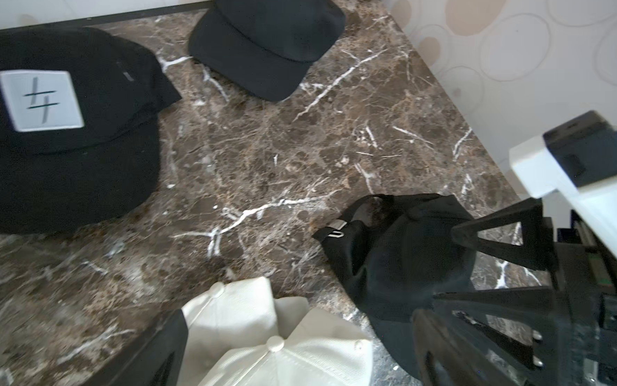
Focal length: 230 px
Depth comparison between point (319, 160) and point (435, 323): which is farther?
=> point (319, 160)
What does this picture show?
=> A black gripper reaches toward a black cap on a brown marbled surface, with other black and off-white caps lying around it.
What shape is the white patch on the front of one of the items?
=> Roughly square
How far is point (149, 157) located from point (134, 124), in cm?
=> approximately 3.8 cm
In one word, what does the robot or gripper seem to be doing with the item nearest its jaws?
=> Grasping
